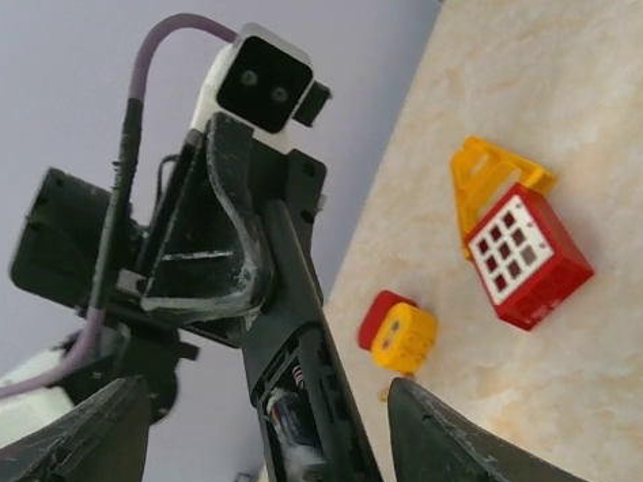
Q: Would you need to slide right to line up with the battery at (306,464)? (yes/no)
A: Yes
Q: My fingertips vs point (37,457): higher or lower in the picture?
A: Higher
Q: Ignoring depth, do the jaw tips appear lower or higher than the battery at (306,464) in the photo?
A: Higher
